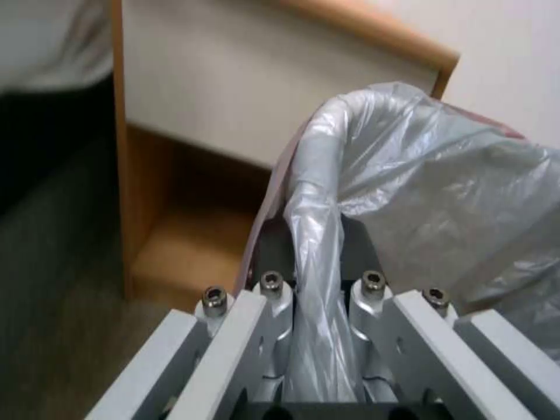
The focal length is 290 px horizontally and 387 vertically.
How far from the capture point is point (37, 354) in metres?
0.420

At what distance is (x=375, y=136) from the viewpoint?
134 millimetres

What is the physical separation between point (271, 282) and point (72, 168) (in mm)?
537

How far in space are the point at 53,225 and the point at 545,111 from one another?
1.038 m

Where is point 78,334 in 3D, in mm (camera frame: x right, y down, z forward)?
(-324, 151, 454)

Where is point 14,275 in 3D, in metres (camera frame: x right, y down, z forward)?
(-0.374, 0.070, 0.398)

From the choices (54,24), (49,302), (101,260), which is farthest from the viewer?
(101,260)

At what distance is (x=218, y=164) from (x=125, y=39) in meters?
0.381

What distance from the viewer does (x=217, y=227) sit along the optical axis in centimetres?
59.7

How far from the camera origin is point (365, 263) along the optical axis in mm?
106

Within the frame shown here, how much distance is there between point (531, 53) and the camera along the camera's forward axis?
0.610 m

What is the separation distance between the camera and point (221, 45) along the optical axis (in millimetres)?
318

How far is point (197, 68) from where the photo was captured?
1.081 feet

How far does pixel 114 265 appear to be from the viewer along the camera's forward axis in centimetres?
54.5

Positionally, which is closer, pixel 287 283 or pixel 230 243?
pixel 287 283

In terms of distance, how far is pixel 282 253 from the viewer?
0.361 ft

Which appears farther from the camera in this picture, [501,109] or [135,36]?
[501,109]

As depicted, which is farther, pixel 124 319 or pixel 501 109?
pixel 501 109

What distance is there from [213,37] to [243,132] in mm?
88

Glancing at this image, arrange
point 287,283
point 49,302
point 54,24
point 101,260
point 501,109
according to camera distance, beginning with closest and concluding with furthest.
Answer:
1. point 287,283
2. point 54,24
3. point 49,302
4. point 101,260
5. point 501,109

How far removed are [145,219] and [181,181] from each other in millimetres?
172

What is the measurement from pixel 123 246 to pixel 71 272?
14.0 centimetres

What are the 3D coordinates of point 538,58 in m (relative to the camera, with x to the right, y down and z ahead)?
(0.566, -0.248, 0.614)
